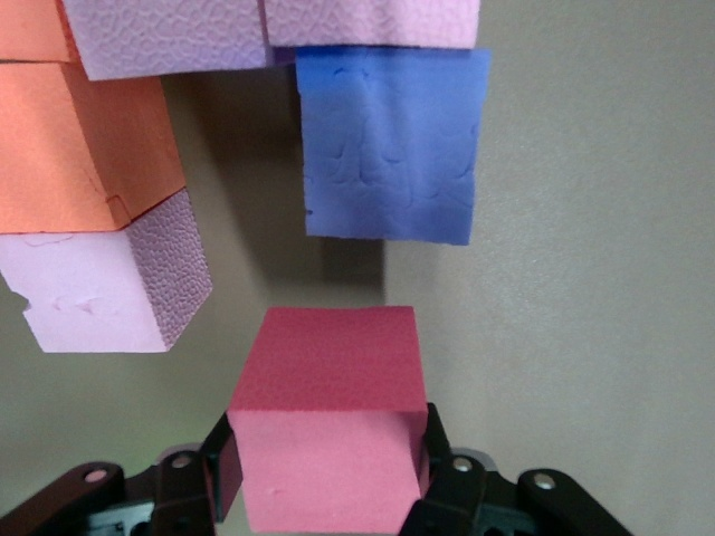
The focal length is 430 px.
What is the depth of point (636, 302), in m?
0.22
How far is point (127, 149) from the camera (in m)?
0.17
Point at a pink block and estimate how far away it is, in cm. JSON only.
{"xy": [329, 407], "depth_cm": 12.5}
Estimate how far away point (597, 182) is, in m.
0.19
